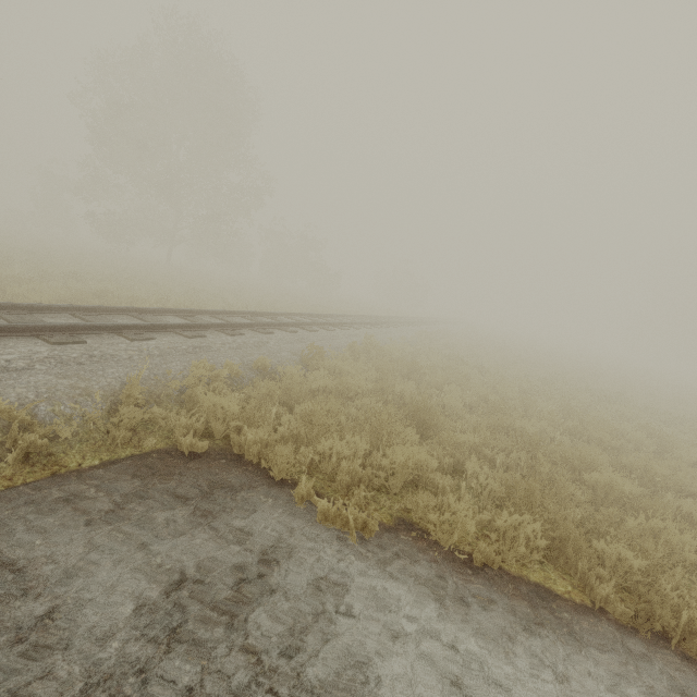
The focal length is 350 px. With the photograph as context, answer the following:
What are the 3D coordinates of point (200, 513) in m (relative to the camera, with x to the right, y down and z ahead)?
(-1.57, 1.75, 3.71)

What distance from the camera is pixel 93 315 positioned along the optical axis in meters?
7.49

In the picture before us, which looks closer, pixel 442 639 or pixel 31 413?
pixel 442 639

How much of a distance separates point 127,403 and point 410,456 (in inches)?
153

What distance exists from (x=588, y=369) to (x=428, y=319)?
578 inches

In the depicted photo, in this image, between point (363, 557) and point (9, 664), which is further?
point (363, 557)

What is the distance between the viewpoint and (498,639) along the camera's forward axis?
3074mm

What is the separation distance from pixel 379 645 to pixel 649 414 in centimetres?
1340

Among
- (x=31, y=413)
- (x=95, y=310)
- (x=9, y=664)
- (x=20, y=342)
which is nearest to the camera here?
(x=9, y=664)

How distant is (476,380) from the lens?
11.7m

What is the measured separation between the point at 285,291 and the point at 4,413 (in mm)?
27850

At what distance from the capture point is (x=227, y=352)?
25.5ft

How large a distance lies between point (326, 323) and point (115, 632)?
11565 mm

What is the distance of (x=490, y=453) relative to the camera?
623 centimetres

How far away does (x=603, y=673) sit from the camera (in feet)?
9.83

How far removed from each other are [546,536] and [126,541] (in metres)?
4.39

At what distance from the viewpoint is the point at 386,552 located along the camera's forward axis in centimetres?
375

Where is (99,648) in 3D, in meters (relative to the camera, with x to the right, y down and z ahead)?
(-1.69, 2.04, 2.37)

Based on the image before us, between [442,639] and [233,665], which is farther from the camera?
[442,639]

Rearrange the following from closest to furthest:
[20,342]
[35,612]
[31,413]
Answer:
[35,612] < [31,413] < [20,342]

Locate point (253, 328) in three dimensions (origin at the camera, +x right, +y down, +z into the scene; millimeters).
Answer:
(-2711, -573, 9914)

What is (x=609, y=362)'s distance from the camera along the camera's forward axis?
32.7 meters
